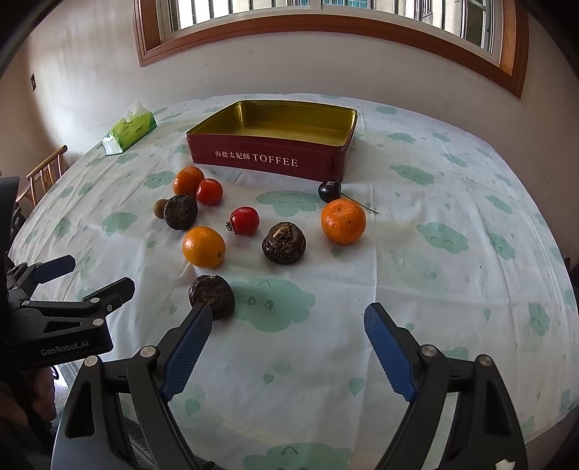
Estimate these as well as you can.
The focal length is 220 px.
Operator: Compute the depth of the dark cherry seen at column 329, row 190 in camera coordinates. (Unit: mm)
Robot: 231mm.
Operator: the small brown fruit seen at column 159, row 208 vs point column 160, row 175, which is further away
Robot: Point column 160, row 175.
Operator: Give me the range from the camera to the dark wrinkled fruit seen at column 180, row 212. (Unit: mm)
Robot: 214mm.
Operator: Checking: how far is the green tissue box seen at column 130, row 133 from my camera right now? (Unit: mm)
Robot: 389mm.
